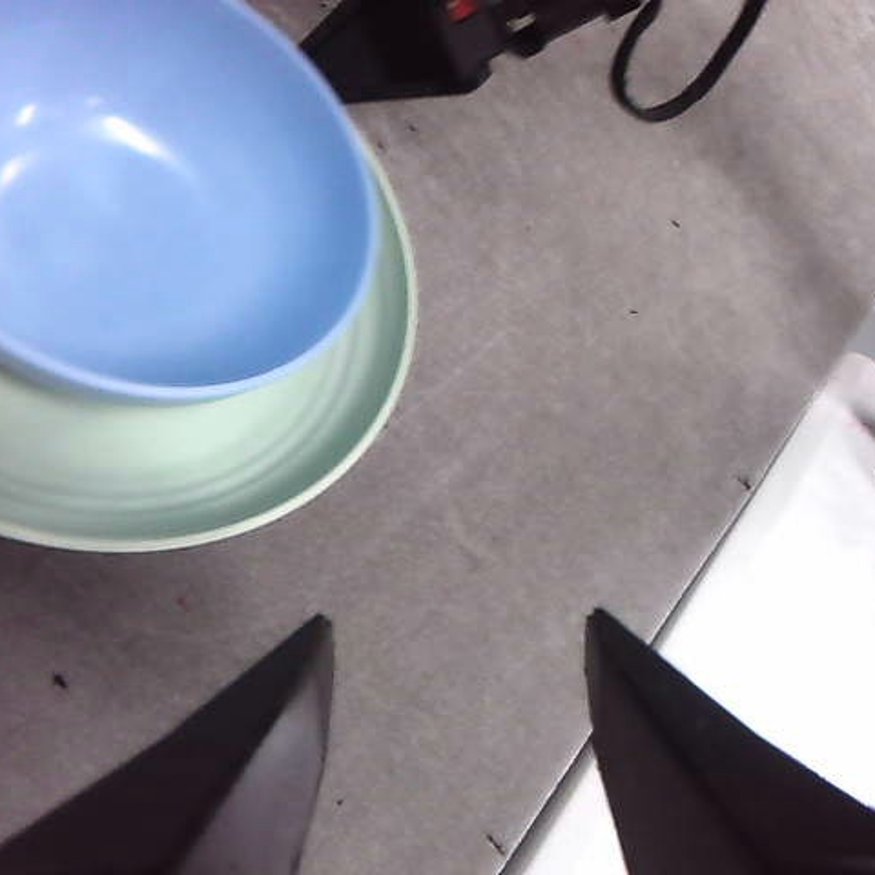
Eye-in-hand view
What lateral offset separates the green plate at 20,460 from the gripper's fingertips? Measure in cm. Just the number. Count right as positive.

-12.8

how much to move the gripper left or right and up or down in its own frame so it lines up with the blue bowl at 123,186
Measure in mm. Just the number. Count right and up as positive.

[-116, 52]

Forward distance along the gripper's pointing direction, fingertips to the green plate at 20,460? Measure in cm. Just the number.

11.7

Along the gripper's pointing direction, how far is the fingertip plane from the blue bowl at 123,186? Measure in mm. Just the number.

188

